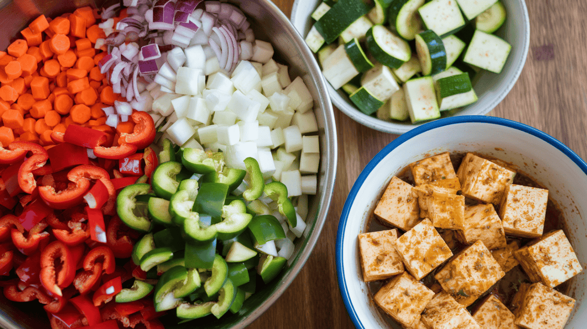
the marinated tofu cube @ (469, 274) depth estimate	239 mm
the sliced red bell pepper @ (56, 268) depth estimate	242 mm
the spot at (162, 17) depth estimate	269 mm
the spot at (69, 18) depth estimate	282 mm
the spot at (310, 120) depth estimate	276 mm
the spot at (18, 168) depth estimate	250 mm
